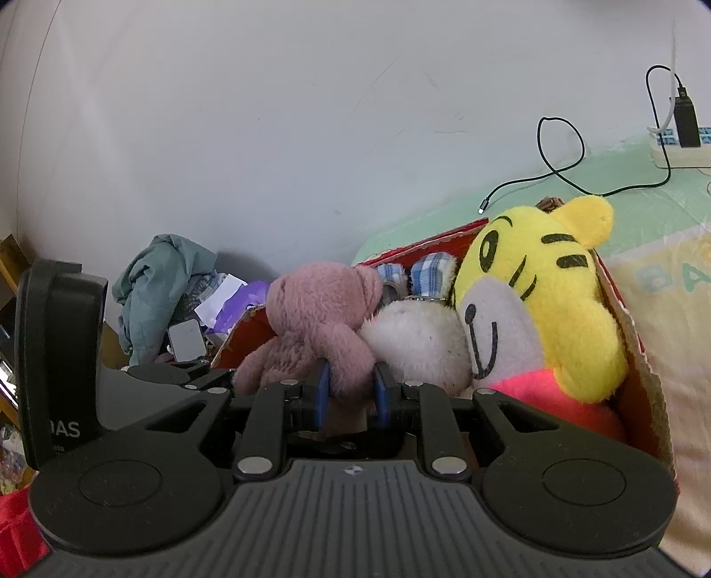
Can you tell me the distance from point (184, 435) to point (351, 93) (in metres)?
0.586

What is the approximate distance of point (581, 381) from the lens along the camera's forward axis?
10.1 cm

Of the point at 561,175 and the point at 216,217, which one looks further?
the point at 216,217

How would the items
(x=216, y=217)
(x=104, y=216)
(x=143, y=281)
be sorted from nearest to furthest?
(x=143, y=281), (x=216, y=217), (x=104, y=216)

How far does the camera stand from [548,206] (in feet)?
0.585

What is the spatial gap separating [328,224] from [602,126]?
585mm

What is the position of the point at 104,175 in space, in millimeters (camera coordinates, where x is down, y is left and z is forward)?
(-360, 806, 788)

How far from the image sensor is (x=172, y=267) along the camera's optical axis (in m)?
0.621

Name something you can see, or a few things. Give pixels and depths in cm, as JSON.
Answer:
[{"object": "white plush toy", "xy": [418, 343], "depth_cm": 15.4}, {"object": "yellow tiger toy", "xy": [542, 294], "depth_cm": 11.9}]

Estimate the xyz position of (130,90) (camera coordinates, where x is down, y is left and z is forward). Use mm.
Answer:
(-502, 575, 584)

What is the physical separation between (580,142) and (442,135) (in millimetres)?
251

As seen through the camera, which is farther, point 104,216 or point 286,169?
point 104,216

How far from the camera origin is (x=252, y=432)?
6.7 centimetres

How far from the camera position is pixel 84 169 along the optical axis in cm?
79.5

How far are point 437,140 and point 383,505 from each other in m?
0.578

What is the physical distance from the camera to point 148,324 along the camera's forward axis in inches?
23.04

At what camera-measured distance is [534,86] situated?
0.410m

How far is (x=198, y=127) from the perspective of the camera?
2.046 feet
